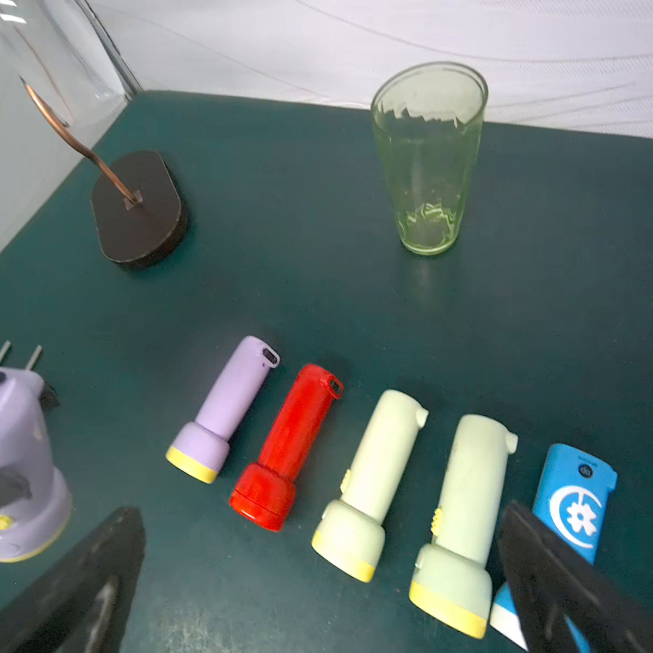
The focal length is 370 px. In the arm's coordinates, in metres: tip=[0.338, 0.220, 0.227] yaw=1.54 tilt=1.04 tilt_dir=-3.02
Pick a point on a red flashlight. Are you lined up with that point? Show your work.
Red flashlight: pixel (264, 493)
Going straight down, the gripper lands at: (383, 550)
Offset right in the image ≈ -0.084 m
Offset up in the image ≈ 0.033 m
Image right, in the arm's axes = (cos(yaw), sin(yaw)) = (cos(1.54), sin(1.54)) = (0.031, 1.000)
Image up, in the arm's axes = (-sin(yaw), cos(yaw)) = (-1.000, 0.031)
Move = offset right · image right + offset up · image up = -0.084 · (0.031, 1.000) + 0.033 · (-1.000, 0.031) = (-0.036, -0.083) m
Target = tip + move = (0.338, 0.220) + (-0.036, -0.083) = (0.302, 0.137) m
Length of the move = √((-0.036)² + (-0.083)²) = 0.090 m
Lined up (within 0.02 m)? 0.090 ≥ 0.02, so no
